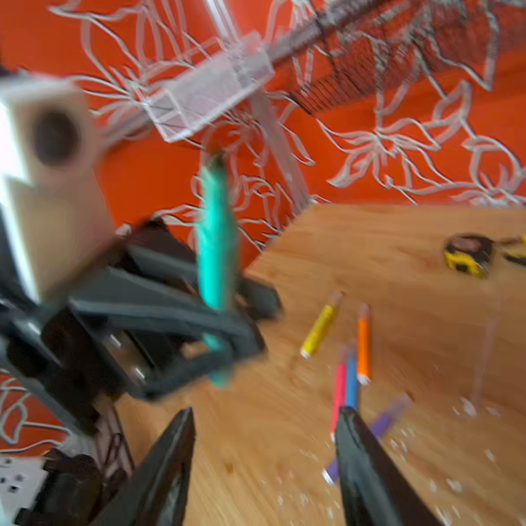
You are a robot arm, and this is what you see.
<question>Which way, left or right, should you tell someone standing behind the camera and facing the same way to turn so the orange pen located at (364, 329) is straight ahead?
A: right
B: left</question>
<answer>A</answer>
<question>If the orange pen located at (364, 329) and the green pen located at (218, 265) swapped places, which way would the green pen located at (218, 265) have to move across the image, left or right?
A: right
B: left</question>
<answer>A</answer>
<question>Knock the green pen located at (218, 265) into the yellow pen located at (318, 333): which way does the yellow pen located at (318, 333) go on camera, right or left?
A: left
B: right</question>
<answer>B</answer>
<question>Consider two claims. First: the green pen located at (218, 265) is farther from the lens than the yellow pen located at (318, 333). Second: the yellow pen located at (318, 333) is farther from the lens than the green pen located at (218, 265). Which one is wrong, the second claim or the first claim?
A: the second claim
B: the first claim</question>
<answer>B</answer>
